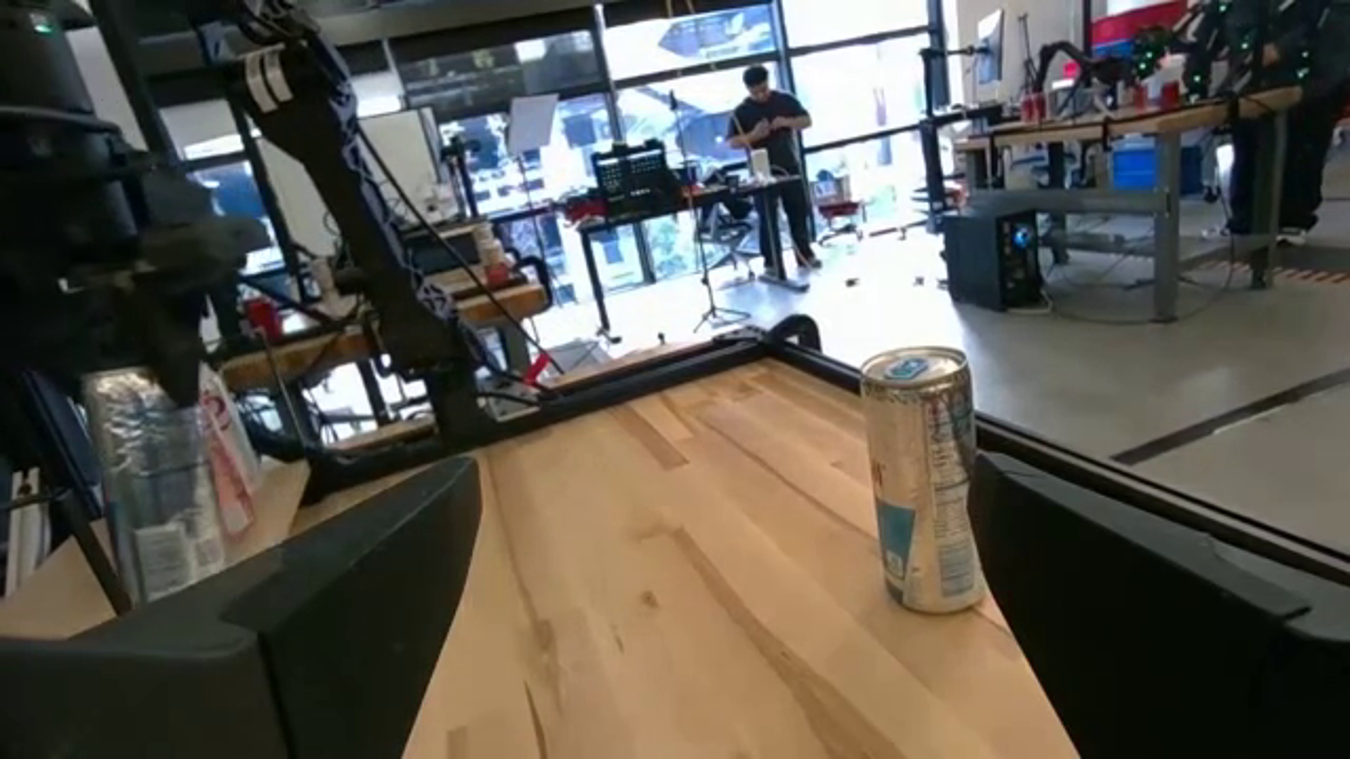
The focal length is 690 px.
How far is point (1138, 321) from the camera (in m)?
2.942
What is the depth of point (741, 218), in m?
4.199
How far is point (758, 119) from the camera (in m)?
4.053
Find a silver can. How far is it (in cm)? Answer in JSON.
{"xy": [916, 378], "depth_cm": 32.5}
